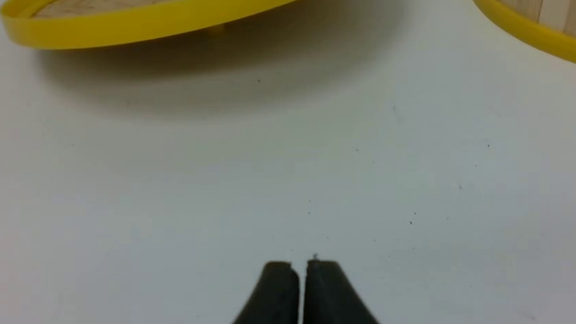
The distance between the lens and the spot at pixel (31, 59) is 430 mm.
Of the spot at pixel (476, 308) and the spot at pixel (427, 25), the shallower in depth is the spot at pixel (476, 308).
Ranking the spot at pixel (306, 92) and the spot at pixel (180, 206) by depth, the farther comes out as the spot at pixel (306, 92).
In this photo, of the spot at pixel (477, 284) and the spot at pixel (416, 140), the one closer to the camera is the spot at pixel (477, 284).
